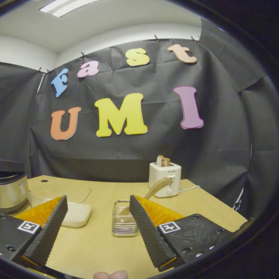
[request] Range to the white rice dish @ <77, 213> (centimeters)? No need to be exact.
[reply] 29 centimeters
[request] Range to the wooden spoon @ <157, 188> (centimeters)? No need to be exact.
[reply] 26 centimeters
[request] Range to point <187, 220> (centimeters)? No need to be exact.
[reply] 8 centimeters
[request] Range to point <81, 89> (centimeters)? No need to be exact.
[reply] 97 centimeters
